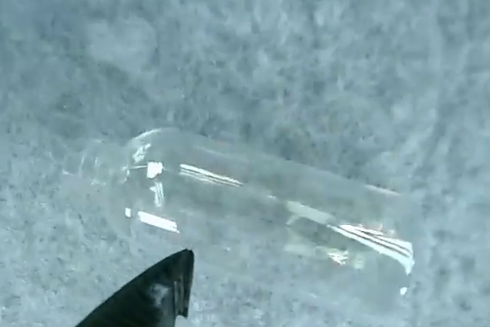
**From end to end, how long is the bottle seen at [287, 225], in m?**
0.138

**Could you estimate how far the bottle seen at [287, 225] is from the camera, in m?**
0.153

